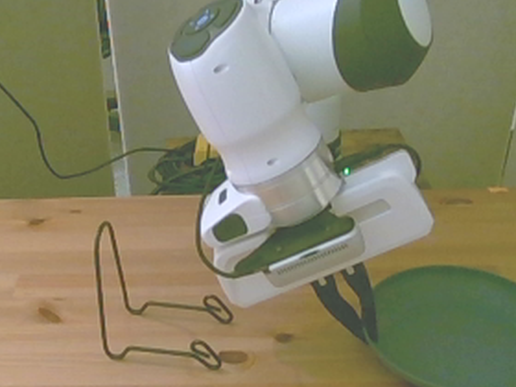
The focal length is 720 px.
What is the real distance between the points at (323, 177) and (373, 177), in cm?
4.5
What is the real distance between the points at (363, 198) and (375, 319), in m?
0.138
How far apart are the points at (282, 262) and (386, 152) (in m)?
0.133
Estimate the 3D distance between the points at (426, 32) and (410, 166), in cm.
11.1
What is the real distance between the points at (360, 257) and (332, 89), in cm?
15.1
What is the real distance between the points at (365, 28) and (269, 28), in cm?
9.2
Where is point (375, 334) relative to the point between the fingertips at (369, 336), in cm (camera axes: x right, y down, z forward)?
0.2, -0.4, -1.5
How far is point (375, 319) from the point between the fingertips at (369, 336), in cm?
3.1
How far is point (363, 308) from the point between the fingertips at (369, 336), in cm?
4.5
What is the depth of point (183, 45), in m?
0.559
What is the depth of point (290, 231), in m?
0.627
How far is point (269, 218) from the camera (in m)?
0.609
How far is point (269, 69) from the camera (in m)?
0.556
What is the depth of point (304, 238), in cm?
64.6
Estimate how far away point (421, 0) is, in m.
0.565
